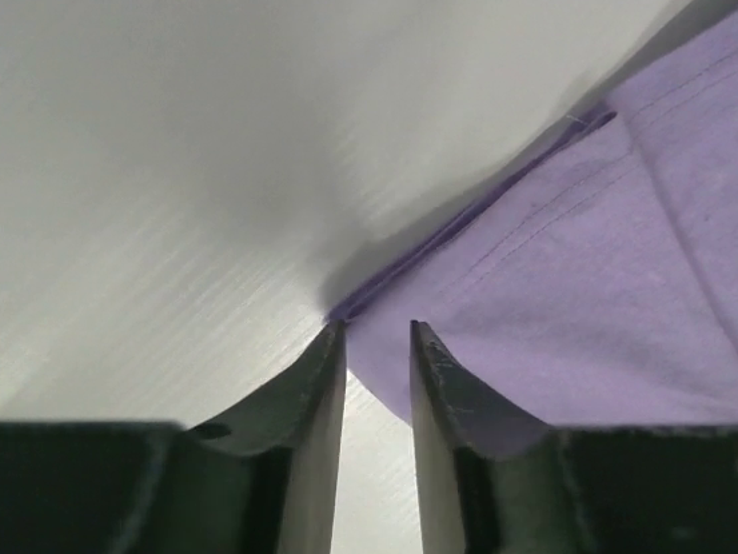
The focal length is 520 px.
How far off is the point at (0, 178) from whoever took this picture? about 5.9 inches
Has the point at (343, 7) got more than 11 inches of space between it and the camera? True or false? false
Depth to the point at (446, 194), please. about 6.8 inches
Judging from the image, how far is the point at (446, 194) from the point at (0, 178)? about 5.2 inches
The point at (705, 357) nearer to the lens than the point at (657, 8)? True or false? false
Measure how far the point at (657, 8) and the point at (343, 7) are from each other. about 4.0 inches
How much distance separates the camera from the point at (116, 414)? about 7.1 inches
